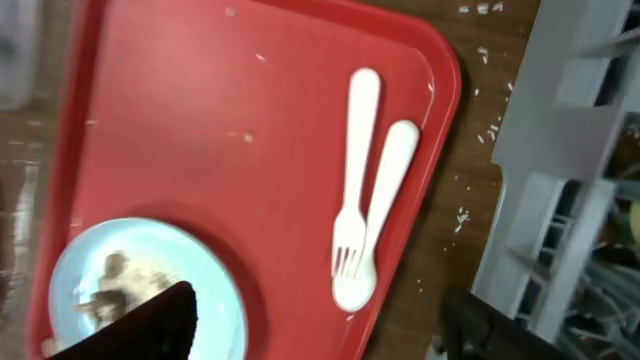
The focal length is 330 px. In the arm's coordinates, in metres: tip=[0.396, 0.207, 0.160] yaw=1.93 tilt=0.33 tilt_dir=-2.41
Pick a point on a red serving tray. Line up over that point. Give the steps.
Red serving tray: pixel (201, 143)
Spot straight below the gripper: (344, 199)
Gap right in the picture ≈ -0.121 m
Gap up in the picture ≈ 0.043 m
Picture right, in the arm's axes = (cos(yaw), sin(yaw)) = (cos(1.93), sin(1.93)) = (-0.352, 0.936)
Picture up, in the arm's axes = (-sin(yaw), cos(yaw)) = (-0.936, -0.352)
Move = gap right × picture right + gap up × picture up = -0.121 × (-0.352, 0.936) + 0.043 × (-0.936, -0.352) = (0.002, -0.128) m
Target = tip + move = (0.396, 0.207) + (0.002, -0.128) = (0.398, 0.079) m
Length of the move = √(0.002² + (-0.128)²) = 0.128 m
Lined up before the move (within 0.02 m)? 0.128 ≥ 0.02, so no
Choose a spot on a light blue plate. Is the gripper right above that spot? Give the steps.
Light blue plate: pixel (138, 235)
Spot straight below the gripper: (344, 199)
Gap right in the picture ≈ -0.182 m
Gap up in the picture ≈ -0.038 m
Picture right, in the arm's axes = (cos(yaw), sin(yaw)) = (cos(1.93), sin(1.93)) = (-0.352, 0.936)
Picture up, in the arm's axes = (-sin(yaw), cos(yaw)) = (-0.936, -0.352)
Move = gap right × picture right + gap up × picture up = -0.182 × (-0.352, 0.936) + (-0.038) × (-0.936, -0.352) = (0.100, -0.157) m
Target = tip + move = (0.396, 0.207) + (0.100, -0.157) = (0.496, 0.050) m
Length of the move = √(0.100² + (-0.157)²) = 0.186 m
Lined up (within 0.02 m)? 0.186 ≥ 0.02, so no
